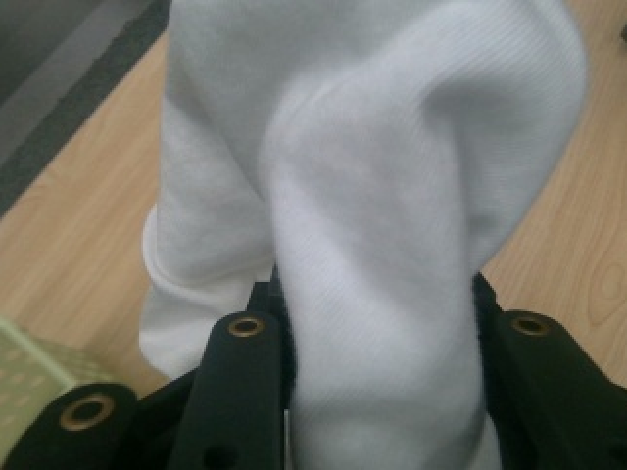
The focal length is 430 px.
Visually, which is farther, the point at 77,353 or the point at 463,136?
the point at 77,353

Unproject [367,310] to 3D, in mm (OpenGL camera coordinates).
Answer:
(9, -13, -71)

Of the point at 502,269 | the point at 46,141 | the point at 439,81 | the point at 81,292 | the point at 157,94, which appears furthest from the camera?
the point at 46,141

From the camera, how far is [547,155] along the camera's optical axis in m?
0.070

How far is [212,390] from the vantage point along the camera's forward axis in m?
0.061

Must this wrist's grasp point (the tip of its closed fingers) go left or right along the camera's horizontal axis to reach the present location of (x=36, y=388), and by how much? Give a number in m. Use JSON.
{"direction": "left", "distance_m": 0.206}

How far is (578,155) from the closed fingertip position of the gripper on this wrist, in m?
0.272

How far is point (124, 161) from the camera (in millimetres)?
394

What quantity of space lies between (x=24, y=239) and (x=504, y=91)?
431 mm

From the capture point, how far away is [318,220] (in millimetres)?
75

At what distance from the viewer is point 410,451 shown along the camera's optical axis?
7.3 centimetres

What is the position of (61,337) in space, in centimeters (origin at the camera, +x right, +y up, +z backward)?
(-19.8, -8.1, -33.6)

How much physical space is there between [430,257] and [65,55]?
68.08 inches

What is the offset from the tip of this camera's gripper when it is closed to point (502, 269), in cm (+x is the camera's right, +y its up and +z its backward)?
(11.7, -1.6, -17.2)

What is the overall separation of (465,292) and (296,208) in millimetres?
32

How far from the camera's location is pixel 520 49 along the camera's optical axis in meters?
0.061

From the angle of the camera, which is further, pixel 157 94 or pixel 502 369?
pixel 157 94

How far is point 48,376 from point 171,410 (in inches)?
11.60

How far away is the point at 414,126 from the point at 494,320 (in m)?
0.040

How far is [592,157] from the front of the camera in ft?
0.990

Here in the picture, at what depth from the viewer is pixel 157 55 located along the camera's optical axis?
443mm

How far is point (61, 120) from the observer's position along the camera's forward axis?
1.316 metres

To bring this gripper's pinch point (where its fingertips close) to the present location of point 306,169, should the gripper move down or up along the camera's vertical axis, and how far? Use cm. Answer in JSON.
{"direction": "up", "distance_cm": 1.9}

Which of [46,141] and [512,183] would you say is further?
[46,141]

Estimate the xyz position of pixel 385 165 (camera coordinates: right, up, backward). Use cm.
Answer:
(1.1, 1.1, -6.7)

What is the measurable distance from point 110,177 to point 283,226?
36.5cm

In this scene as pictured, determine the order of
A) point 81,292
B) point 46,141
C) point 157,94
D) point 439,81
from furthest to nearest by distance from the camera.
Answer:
point 46,141 → point 157,94 → point 81,292 → point 439,81
